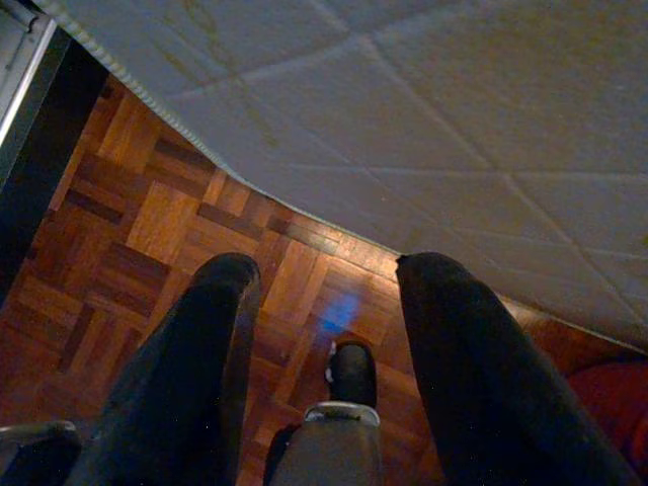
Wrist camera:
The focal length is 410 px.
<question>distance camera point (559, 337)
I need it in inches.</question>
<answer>24.5 inches</answer>
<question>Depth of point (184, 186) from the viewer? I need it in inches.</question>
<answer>27.5 inches</answer>
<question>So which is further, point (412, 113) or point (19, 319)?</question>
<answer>point (19, 319)</answer>
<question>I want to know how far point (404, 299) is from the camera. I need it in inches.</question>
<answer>4.4 inches</answer>
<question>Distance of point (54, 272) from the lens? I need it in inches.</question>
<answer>28.2 inches</answer>
